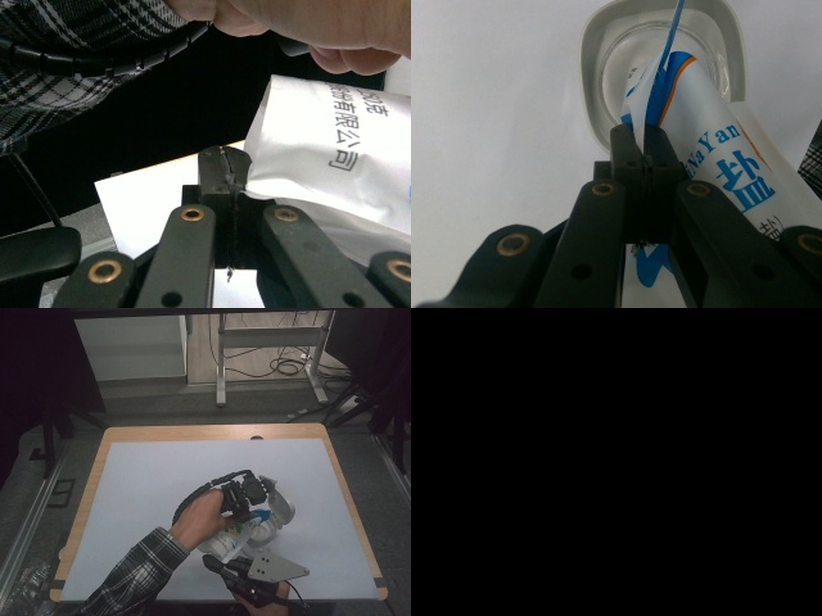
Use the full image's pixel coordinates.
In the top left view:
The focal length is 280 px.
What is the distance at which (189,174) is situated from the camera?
1.419 ft

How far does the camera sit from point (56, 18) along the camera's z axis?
143mm

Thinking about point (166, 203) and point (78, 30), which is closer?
point (78, 30)

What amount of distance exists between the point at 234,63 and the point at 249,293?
813 mm

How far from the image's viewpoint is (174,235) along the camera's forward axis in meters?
0.068

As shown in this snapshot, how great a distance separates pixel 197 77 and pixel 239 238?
0.880 metres

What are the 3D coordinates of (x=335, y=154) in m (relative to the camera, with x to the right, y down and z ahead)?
(0.036, 0.000, 0.077)

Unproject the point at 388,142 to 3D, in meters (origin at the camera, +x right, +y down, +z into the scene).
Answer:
(0.050, -0.003, 0.077)

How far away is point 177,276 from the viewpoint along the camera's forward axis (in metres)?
0.055

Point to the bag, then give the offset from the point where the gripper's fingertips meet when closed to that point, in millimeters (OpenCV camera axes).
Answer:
(364, 174), offset (38, -1, -35)

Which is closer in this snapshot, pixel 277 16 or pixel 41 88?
pixel 277 16

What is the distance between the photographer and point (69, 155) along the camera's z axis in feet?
3.050

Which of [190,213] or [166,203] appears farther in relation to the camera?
[166,203]

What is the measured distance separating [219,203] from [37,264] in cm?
36.3

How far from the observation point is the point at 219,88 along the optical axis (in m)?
0.954

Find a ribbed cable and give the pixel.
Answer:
(55, 60)

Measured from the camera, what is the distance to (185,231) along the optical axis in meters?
0.069

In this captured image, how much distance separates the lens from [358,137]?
3.08 inches

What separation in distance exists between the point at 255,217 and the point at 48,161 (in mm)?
995
